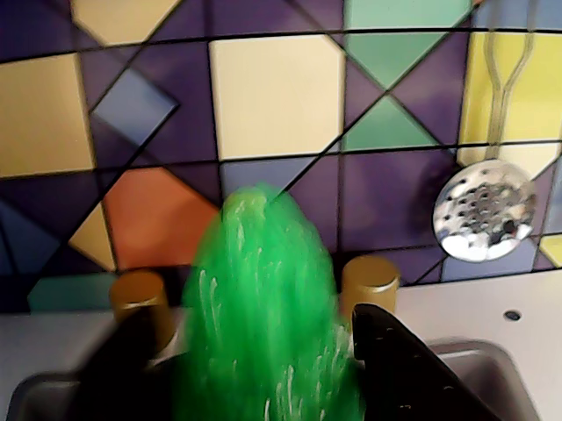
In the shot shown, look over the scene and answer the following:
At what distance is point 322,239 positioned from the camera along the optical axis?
22.36 inches

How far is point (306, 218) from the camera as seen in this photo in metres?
0.553

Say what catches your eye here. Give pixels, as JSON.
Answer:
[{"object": "tiled backsplash", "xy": [273, 97]}, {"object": "green pineapple", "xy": [259, 307]}]
